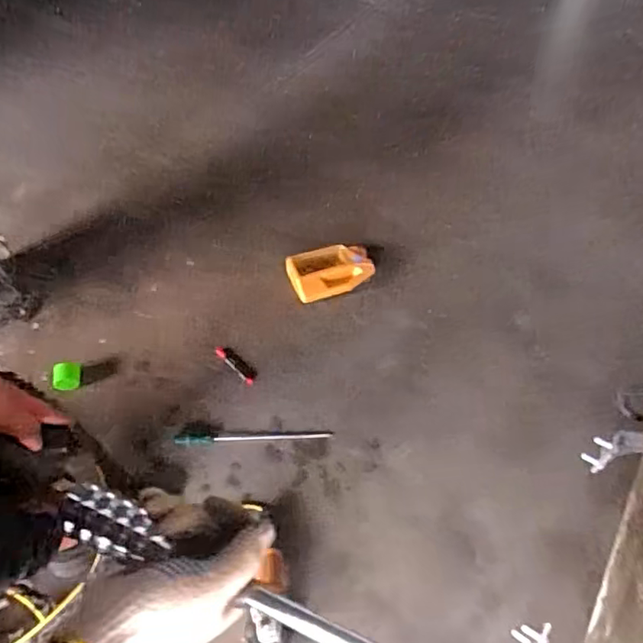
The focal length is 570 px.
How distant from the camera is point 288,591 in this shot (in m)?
1.14

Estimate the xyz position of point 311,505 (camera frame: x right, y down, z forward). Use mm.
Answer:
(-24, 432, 1337)

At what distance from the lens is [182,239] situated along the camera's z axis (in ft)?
5.91

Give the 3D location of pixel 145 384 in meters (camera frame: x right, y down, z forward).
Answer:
(-0.473, 0.169, 1.528)

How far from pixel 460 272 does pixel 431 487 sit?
2.087ft

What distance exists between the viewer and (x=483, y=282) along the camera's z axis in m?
1.69

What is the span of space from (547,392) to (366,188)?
85.0cm

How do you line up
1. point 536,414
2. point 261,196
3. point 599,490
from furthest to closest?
point 261,196 > point 536,414 > point 599,490

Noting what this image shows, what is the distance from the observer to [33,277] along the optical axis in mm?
1685

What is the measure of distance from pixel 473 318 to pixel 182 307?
854 mm

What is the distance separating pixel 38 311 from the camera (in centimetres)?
164.9

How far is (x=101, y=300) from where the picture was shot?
5.565 ft

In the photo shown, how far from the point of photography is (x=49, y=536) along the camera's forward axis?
1.702 feet

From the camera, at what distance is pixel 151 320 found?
1.67 meters

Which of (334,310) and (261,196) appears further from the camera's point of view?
(261,196)

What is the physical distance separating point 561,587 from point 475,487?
289 millimetres

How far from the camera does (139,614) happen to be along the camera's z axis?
37.1cm

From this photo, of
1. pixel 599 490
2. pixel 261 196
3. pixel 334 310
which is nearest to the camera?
pixel 599 490

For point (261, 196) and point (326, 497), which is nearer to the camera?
point (326, 497)

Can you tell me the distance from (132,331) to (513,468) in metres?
1.11

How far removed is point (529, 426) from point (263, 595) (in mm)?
1194

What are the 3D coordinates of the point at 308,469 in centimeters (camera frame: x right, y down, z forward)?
(-3.0, 35.4, 136.3)

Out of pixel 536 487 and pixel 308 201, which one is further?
pixel 308 201
